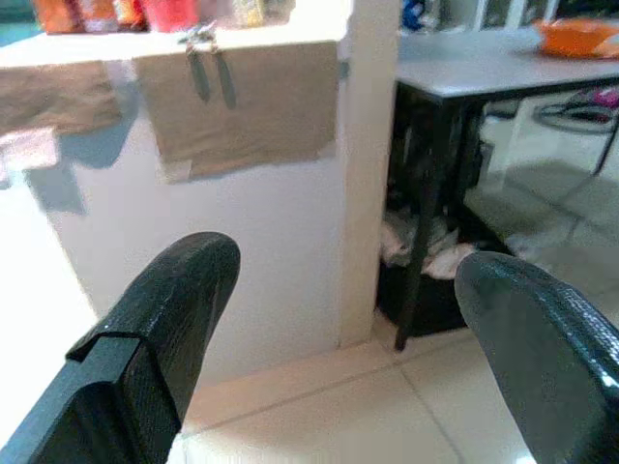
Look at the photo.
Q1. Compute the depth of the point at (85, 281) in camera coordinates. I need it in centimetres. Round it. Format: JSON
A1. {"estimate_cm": 77}

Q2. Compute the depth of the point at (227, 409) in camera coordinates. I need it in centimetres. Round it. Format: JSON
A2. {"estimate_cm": 94}

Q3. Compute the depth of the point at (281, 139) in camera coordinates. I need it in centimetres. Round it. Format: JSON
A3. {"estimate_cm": 73}

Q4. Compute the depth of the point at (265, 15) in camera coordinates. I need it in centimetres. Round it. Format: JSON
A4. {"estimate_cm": 106}

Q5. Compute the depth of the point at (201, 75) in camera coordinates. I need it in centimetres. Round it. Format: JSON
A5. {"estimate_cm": 62}

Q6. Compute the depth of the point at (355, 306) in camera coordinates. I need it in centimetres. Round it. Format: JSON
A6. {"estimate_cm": 103}

